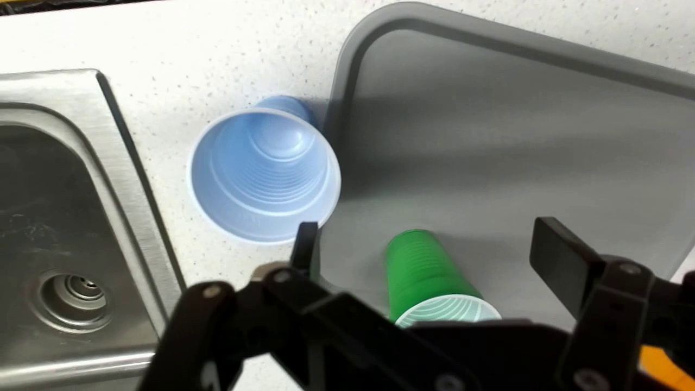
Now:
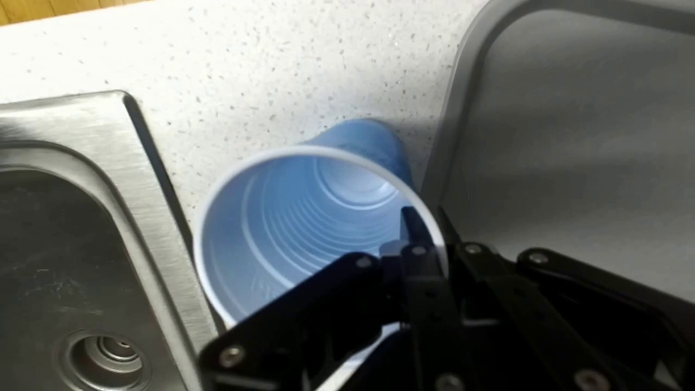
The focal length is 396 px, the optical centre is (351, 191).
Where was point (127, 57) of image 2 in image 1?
[99, 45]
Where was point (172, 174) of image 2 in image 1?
[133, 133]
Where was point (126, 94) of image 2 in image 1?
[98, 72]
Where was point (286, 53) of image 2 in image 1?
[219, 48]
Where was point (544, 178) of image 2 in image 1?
[409, 148]
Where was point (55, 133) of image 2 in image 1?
[42, 98]
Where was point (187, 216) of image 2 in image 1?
[145, 166]
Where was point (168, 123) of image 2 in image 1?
[130, 95]
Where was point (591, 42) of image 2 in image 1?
[434, 53]
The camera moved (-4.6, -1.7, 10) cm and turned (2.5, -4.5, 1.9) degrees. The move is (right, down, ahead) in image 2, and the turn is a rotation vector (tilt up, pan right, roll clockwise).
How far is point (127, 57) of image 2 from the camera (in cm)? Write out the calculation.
Match in image 1: (99, 45)
Lens distortion: small
With the camera's turn undone = (99, 45) rotated by (-2.5, 4.5, -1.9) degrees = (140, 78)
Parallax in y = 78 - 57 = 21 px
Pixels from centre = 78 - 191 = -113 px
Depth = (focal length × move down - pixels from centre × move ahead) / parallax = (396 × (-1.7) - (-113) × 10) / 21 = (-673.2 - (-1130)) / 21 = 456.8 / 21 = 21.8 cm
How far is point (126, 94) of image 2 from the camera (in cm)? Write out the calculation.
Match in image 1: (98, 72)
Lens distortion: small
With the camera's turn undone = (98, 72) rotated by (-2.5, 4.5, -1.9) degrees = (139, 103)
Parallax in x = 139 - 126 = 13 px
Pixels from centre = 139 - 351 = -212 px
Depth = (focal length × move right - pixels from centre × move ahead) / parallax = (396 × (-4.6) - (-212) × 10) / 13 = (-1821.6 - (-2120)) / 13 = 298.4 / 13 = 23.0 cm
